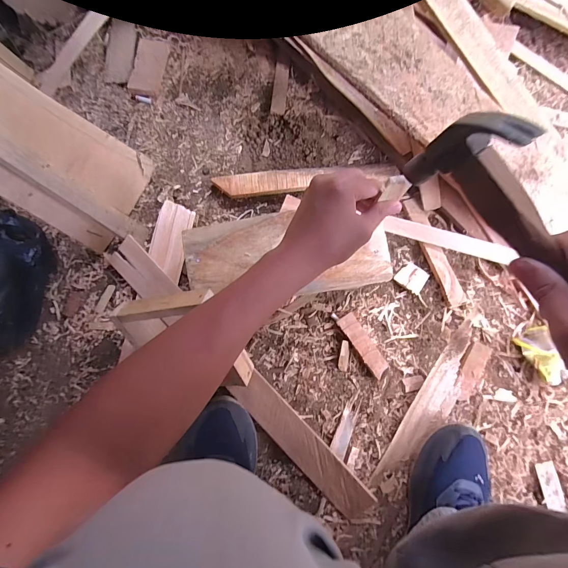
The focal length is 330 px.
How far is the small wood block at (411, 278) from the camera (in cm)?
57.7
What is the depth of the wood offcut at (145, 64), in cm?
61.3
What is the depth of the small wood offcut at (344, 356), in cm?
54.1
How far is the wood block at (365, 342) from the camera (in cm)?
54.3
